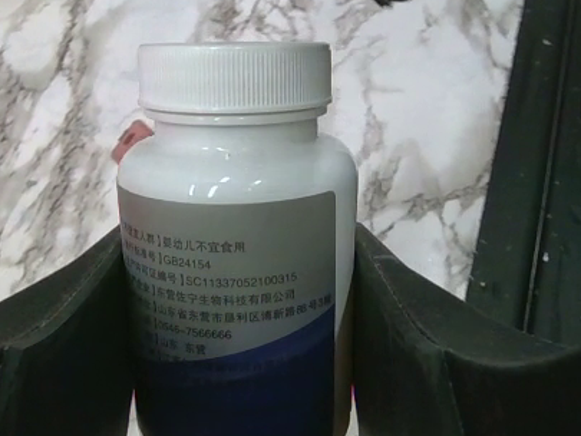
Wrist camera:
> will need to grip the white cap, how wide is it
Answer in millimeters.
Approximately 12 millimetres.
> Let me know the depth of the white pill bottle. Answer in millimeters.
Approximately 96 millimetres.
> Give the depth of the white cap relative to the camera. Answer in millimeters.
Approximately 97 millimetres.
> Next: overall length of the white cap. Answer in millimeters.
Approximately 36 millimetres.
